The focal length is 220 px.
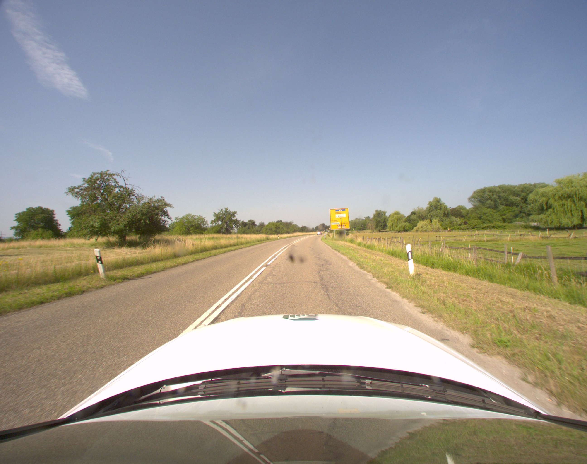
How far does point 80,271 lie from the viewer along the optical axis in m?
8.01

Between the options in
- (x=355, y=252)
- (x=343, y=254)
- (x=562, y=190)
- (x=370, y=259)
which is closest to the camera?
(x=370, y=259)

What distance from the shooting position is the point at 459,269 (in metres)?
9.33

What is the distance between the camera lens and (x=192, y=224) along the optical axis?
66782mm

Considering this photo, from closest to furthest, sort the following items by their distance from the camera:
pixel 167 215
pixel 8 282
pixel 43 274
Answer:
pixel 8 282 < pixel 43 274 < pixel 167 215

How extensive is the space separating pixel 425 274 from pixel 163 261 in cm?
1254

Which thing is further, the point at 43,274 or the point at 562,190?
the point at 562,190

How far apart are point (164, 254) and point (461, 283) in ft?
46.0

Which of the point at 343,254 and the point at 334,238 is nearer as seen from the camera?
the point at 343,254

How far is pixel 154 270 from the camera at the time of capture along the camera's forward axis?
8958mm

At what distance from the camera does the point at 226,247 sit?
22.4 meters

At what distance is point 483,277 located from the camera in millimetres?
7950

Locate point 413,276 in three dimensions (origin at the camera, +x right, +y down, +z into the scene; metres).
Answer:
(3.29, 1.27, 6.22)

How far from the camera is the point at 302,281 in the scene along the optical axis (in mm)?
6740

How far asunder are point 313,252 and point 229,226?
192 ft

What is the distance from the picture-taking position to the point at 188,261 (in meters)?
11.6

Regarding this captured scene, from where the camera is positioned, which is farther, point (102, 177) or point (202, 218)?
point (202, 218)

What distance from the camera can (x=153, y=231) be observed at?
889 inches

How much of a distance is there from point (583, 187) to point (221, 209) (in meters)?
90.2

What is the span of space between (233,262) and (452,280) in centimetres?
942

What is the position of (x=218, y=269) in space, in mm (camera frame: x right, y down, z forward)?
(-3276, 1602, 9102)

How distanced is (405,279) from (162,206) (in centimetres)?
2305

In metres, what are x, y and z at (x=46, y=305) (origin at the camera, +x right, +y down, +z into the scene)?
(-5.52, 1.62, 4.82)
